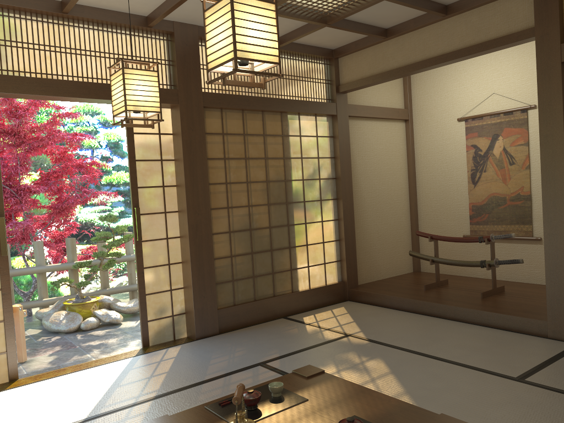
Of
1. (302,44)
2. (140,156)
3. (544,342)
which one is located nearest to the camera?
(544,342)

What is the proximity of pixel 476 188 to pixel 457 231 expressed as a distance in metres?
0.61

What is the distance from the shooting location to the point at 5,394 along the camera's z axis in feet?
11.7

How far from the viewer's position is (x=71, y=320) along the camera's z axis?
5.68 meters

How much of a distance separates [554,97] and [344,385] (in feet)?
9.59

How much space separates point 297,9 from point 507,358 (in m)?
3.34

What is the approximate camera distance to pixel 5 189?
6367mm

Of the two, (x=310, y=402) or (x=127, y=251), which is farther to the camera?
(x=127, y=251)

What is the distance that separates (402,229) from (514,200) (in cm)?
150

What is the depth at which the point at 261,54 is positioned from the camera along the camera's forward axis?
1930 mm

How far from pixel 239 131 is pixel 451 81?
2.93 m

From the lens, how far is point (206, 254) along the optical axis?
4714 millimetres

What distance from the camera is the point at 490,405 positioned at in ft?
9.53

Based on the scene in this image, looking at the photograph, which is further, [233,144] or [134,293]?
[134,293]

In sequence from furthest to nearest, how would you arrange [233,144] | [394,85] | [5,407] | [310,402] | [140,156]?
[394,85]
[233,144]
[140,156]
[5,407]
[310,402]

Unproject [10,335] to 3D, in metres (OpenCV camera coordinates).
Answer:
(-2.15, 0.98, 3.86)

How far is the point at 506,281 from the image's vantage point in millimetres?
5734

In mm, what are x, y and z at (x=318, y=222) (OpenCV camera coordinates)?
(429, 126, 5717)

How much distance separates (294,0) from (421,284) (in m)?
3.56

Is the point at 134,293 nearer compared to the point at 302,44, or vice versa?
the point at 302,44

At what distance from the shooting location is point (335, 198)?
5.89 m

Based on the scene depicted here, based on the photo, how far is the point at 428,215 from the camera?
21.6 feet

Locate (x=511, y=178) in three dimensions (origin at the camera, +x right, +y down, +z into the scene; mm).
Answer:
(2650, -378, 5630)
